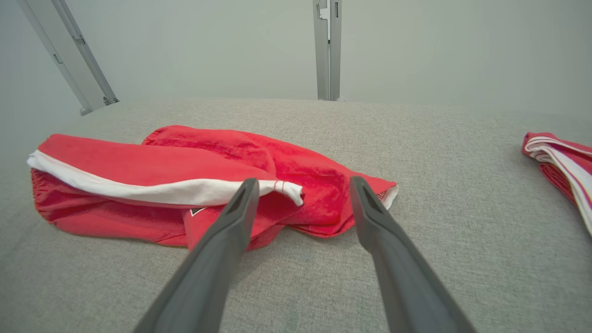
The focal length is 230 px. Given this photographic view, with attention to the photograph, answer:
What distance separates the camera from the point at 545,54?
518 mm

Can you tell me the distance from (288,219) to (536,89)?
77.3 cm

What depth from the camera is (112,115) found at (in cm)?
47.1

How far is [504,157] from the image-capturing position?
24.7 cm

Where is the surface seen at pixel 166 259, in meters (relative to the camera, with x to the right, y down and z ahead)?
(-0.111, 0.080, 0.192)

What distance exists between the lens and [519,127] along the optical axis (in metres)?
0.300

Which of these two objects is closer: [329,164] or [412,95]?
[329,164]

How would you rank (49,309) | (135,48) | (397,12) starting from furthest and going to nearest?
(135,48)
(397,12)
(49,309)

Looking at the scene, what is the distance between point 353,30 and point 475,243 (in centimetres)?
62.4

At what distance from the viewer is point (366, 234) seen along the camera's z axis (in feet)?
0.277

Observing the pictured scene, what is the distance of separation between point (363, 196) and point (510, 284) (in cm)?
15.0

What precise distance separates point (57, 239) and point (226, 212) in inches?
10.57

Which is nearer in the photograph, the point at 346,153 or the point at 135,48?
the point at 346,153

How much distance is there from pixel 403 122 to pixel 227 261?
0.323 meters

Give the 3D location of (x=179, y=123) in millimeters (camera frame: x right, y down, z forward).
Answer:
(-201, -73, 390)

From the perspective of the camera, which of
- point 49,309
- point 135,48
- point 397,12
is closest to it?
point 49,309

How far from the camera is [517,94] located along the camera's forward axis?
58.4 centimetres

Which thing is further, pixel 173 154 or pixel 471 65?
pixel 471 65

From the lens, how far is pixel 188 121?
0.390m

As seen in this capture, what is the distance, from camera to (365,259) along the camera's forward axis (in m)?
0.174

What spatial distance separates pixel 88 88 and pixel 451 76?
138.9cm

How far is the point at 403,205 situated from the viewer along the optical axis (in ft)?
0.680

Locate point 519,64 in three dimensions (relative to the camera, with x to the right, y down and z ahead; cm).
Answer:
(56.0, -25.5, 54.8)
